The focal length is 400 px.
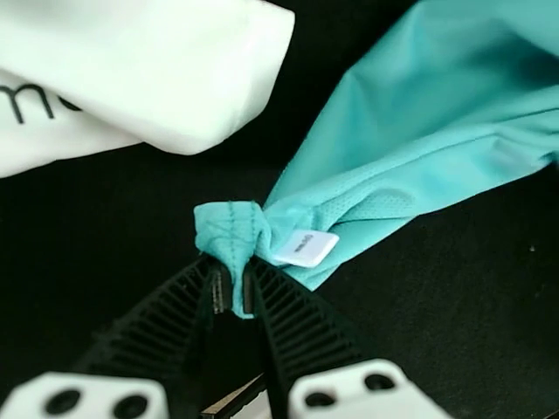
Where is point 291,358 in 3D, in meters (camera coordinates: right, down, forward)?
(0.004, 0.032, 0.083)

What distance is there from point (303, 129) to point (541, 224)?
11.8 cm

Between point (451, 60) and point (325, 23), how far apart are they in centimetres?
5.0

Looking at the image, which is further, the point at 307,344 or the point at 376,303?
the point at 376,303

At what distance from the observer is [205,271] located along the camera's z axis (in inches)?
4.60

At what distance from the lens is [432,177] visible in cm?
14.9

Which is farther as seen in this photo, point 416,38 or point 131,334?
point 416,38

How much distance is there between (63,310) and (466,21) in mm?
221

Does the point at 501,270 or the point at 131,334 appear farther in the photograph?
the point at 501,270

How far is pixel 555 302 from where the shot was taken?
0.20 meters

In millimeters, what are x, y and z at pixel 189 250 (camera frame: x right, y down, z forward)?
(-39, 23, 193)

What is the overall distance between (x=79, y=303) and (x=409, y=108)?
0.18 meters

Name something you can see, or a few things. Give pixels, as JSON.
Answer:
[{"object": "white shirt", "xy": [131, 70]}]

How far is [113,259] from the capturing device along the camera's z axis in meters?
0.20

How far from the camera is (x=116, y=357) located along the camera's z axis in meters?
0.08

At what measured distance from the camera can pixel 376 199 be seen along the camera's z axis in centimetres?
14.9

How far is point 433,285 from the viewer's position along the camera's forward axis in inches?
7.77

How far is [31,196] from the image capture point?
186mm
